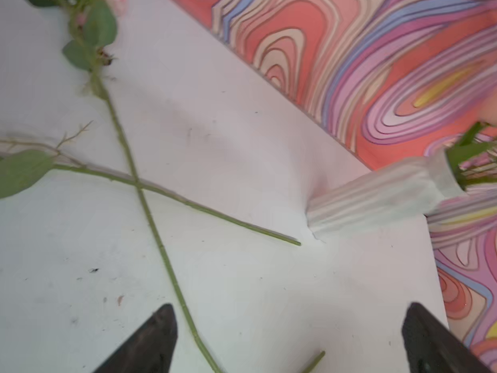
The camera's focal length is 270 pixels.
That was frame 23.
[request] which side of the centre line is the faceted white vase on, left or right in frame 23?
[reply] right
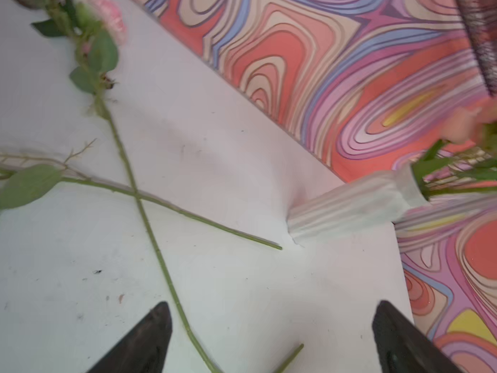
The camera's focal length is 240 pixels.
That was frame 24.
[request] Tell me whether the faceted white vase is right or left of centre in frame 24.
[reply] right
